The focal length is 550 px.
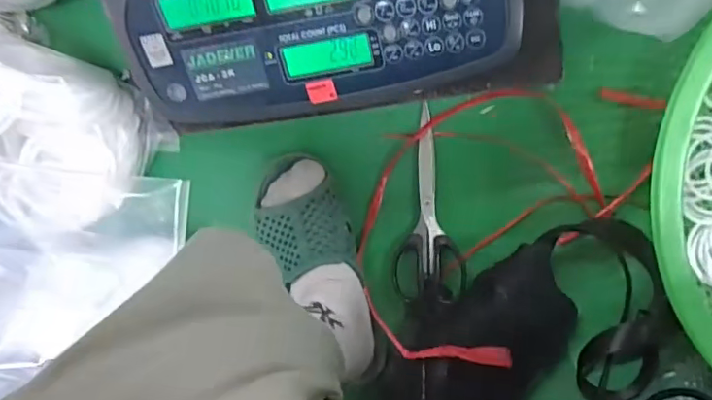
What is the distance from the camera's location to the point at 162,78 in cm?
50.9

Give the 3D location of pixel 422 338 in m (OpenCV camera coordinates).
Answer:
(0.069, 0.142, 0.559)

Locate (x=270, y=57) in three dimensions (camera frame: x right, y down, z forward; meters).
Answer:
(-0.071, -0.122, 0.491)

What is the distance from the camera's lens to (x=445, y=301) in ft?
1.843

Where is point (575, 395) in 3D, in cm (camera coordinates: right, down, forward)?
(23.5, 20.9, 55.9)

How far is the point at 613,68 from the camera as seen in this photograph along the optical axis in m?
0.530

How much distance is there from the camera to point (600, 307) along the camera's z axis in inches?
22.29

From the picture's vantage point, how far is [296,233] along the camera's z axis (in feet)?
1.787

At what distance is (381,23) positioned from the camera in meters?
0.469

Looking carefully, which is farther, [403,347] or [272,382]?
[403,347]

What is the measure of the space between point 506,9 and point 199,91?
27.4 cm

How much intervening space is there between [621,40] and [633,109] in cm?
7.0

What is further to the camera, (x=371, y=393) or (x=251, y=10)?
(x=371, y=393)

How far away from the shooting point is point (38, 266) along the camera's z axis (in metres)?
0.442

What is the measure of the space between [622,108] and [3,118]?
56.0 cm

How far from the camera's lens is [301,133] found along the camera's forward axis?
658mm

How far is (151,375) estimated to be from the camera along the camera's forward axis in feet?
0.799

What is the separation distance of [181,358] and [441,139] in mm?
363

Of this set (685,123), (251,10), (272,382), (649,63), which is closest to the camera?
(272,382)

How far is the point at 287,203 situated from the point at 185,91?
13.5 centimetres

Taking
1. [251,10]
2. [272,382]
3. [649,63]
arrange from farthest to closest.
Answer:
[649,63] → [251,10] → [272,382]

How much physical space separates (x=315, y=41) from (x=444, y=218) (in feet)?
0.704

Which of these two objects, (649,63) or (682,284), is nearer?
(682,284)
